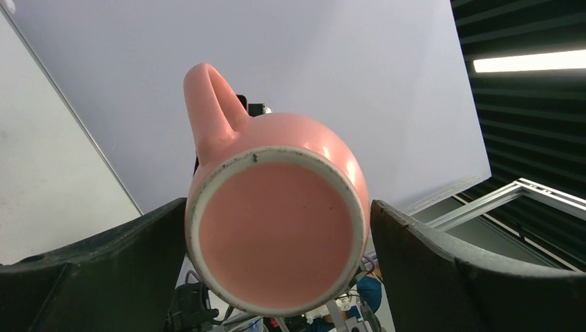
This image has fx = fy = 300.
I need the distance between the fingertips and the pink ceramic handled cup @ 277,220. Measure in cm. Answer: 5.4 cm.
